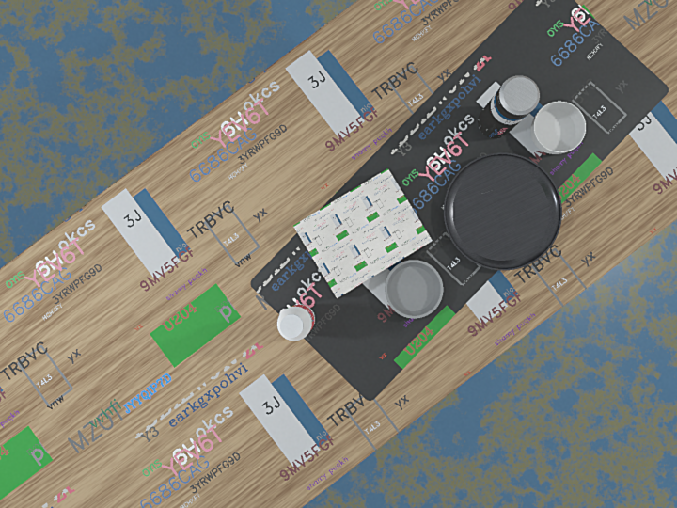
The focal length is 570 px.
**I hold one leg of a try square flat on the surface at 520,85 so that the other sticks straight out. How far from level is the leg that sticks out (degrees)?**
90°

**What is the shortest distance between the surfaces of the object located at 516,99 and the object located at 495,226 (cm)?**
2.4 cm

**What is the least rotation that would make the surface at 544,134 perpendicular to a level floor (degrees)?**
90°

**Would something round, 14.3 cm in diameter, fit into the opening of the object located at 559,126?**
No

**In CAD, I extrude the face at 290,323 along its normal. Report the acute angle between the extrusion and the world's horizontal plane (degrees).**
90°

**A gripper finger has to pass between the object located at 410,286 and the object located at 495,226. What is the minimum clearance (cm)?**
4.6 cm

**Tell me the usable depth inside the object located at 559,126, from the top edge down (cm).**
2.7 cm

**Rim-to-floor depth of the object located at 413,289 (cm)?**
1.5 cm

